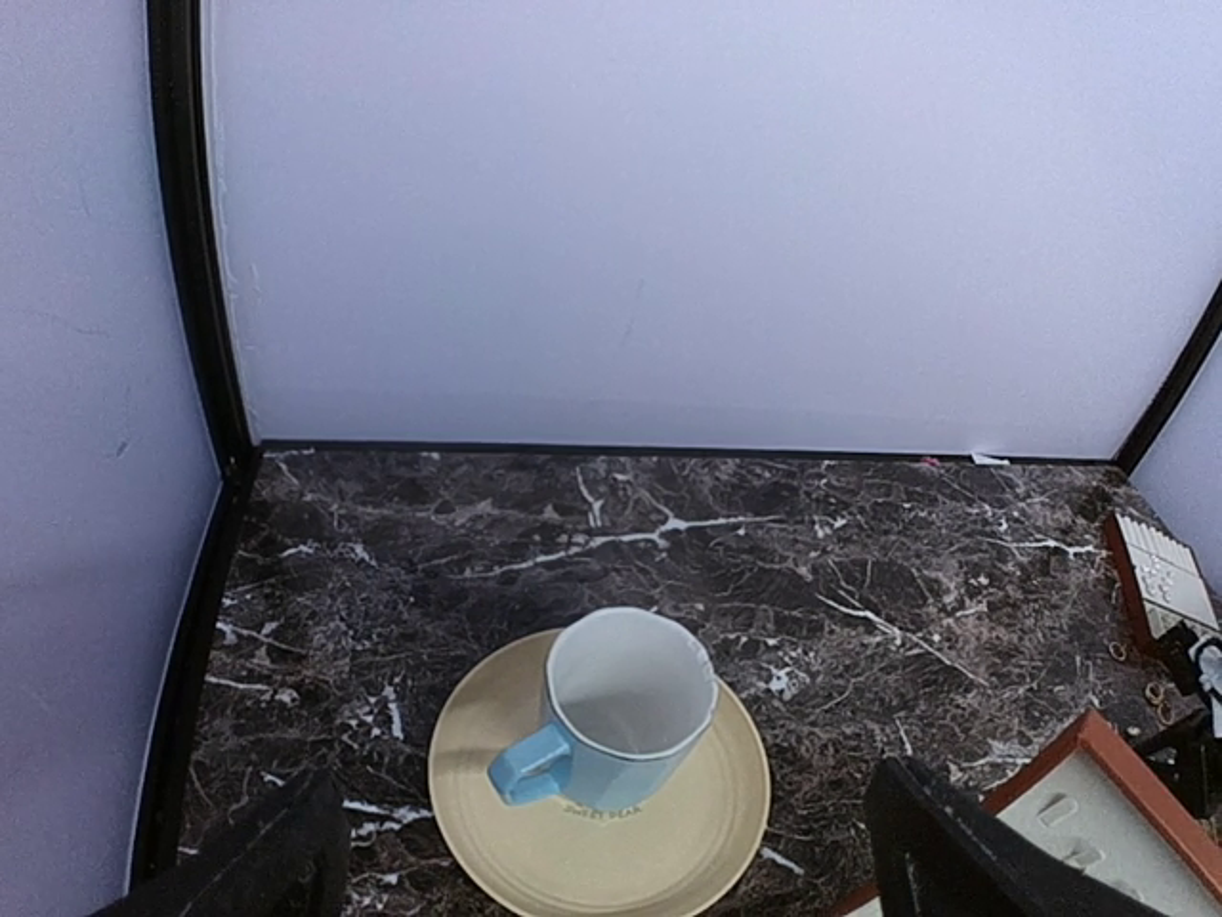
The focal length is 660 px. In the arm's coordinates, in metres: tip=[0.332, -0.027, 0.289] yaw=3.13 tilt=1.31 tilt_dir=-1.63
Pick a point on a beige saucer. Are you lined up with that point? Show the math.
Beige saucer: pixel (548, 858)
Where the gripper would land if lowered vertically: below the picture
Error right in the picture ≈ 0.014 m
Error up in the picture ≈ 0.069 m
Picture right, in the arm's axes = (cos(yaw), sin(yaw)) = (cos(3.13), sin(3.13)) = (-1.000, 0.012)
Picture up, in the arm's axes = (-sin(yaw), cos(yaw)) = (-0.012, -1.000)
Move = error right × picture right + error up × picture up = 0.014 × (-1.000, 0.012) + 0.069 × (-0.012, -1.000) = (-0.015, -0.069) m
Goal = tip + move = (0.332, -0.027) + (-0.015, -0.069) = (0.317, -0.096) m
Distance to move = √((-0.015)² + (-0.069)²) = 0.071 m
Lined up (within 0.02 m)? 0.071 ≥ 0.02, so no
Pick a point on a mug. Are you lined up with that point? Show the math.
Mug: pixel (631, 682)
Where the gripper would land if lowered vertically: below the picture
Error right in the picture ≈ 0.049 m
Error up in the picture ≈ 0.153 m
Picture right, in the arm's axes = (cos(yaw), sin(yaw)) = (cos(3.13), sin(3.13)) = (-1.000, 0.012)
Picture up, in the arm's axes = (-sin(yaw), cos(yaw)) = (-0.012, -1.000)
Move = error right × picture right + error up × picture up = 0.049 × (-1.000, 0.012) + 0.153 × (-0.012, -1.000) = (-0.051, -0.152) m
Goal = tip + move = (0.332, -0.027) + (-0.051, -0.152) = (0.281, -0.179) m
Distance to move = √((-0.051)² + (-0.152)²) = 0.160 m
Lined up (within 0.02 m)? 0.160 ≥ 0.02, so no
